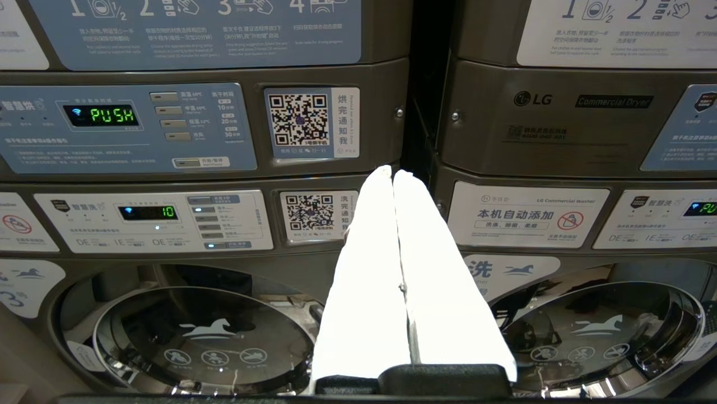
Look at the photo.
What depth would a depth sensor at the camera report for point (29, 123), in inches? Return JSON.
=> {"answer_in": 15.4}
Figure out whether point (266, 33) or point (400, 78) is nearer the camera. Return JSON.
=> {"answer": "point (266, 33)"}
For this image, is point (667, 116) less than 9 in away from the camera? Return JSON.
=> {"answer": false}
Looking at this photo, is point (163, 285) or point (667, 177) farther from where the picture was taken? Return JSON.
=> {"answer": "point (163, 285)"}
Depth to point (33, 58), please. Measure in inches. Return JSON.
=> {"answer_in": 13.7}
